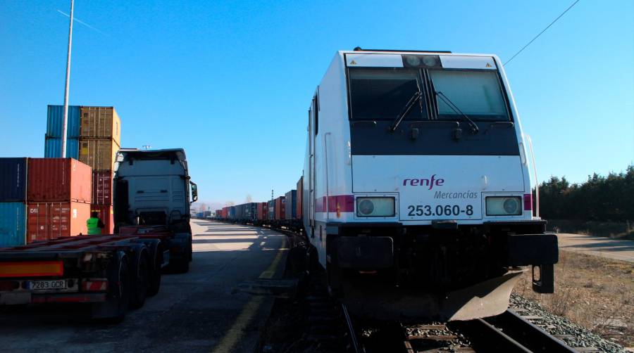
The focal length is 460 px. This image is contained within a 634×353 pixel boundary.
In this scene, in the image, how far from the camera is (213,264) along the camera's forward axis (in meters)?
13.9

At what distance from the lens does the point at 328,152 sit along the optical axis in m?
5.39

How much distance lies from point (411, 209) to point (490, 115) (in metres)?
1.54

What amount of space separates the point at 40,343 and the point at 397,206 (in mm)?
4580

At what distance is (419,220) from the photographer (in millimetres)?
4828

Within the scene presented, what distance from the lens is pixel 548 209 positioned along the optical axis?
174ft

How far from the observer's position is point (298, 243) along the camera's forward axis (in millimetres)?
20109

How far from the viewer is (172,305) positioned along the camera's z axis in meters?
7.77

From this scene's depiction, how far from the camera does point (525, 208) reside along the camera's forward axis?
499 centimetres

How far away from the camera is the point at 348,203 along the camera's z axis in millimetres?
4703

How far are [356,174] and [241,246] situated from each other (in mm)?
16722

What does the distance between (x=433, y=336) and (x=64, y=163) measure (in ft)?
50.2

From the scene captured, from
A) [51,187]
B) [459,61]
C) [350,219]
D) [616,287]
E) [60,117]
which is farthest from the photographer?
[60,117]

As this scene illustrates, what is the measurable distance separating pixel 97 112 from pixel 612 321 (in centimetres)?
2133

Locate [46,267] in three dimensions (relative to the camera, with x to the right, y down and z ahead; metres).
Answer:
(-3.47, 1.17, 5.94)

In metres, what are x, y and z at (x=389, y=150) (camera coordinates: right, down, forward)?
(0.78, -0.27, 4.92)

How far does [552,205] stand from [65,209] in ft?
165

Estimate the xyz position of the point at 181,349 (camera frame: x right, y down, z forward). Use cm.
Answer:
(-156, 199, 531)

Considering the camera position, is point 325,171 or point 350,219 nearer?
point 350,219

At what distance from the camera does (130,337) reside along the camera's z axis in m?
5.86

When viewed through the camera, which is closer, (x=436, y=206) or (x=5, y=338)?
(x=436, y=206)

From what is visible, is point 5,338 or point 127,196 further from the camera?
point 127,196

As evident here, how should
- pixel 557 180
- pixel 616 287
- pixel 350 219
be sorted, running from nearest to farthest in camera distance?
pixel 350 219
pixel 616 287
pixel 557 180
